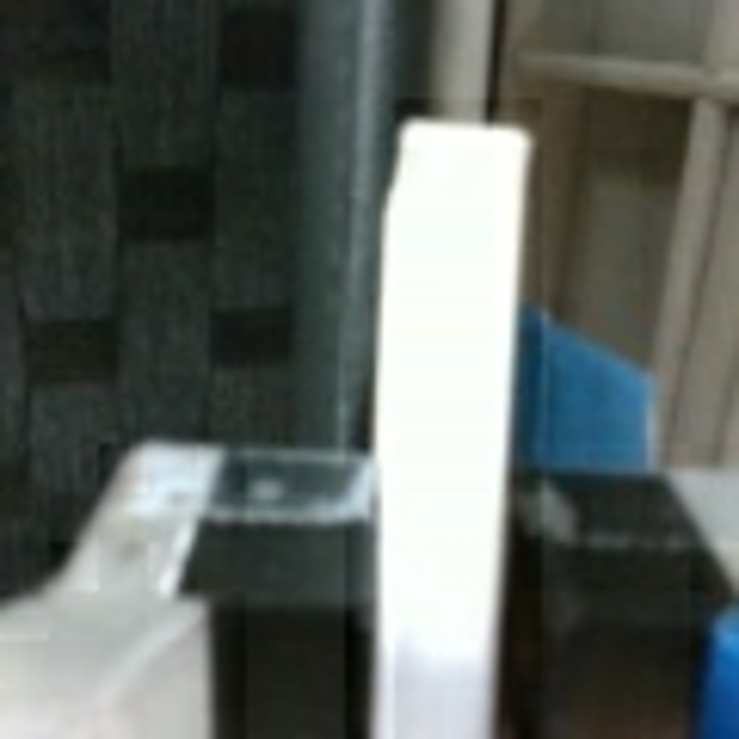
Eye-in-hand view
Please tell me the depth of the spot at (46,335) as seen from the camera. Tell me briefly.
The camera is 368 millimeters from the spot at (46,335).

The spot at (138,101) is how far from the spot at (224,317)? Tell me briefly.
I'd say 91 millimeters.

How far is the spot at (21,310) from where the picture was taken? Tell me briefly.
Around 361 millimeters.

